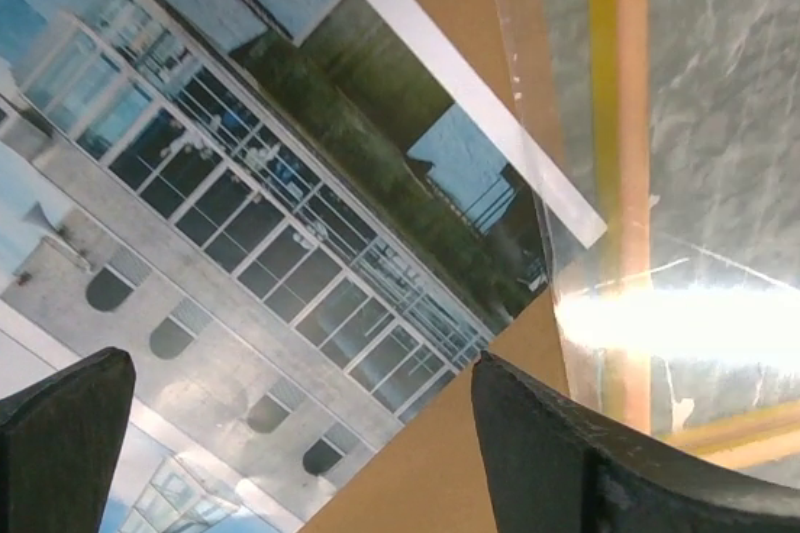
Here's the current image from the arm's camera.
Do you know how far the fingertips are from the pane seen at (225, 196)?
The Euclidean distance from the gripper fingertips to the pane seen at (225, 196) is 5.4 inches.
